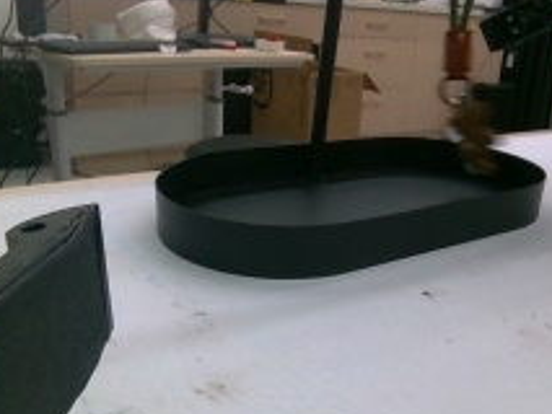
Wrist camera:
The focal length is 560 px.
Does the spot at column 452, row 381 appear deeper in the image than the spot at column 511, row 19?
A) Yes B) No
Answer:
B)
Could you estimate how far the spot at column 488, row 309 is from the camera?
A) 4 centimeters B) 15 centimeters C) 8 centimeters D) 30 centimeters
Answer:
D)
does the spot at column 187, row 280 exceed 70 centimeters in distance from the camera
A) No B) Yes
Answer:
A)
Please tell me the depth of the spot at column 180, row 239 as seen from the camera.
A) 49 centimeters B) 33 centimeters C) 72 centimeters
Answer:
B)
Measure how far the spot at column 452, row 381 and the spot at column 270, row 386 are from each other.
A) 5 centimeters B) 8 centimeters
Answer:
B)
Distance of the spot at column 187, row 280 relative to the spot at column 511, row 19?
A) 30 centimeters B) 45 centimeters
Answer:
A)
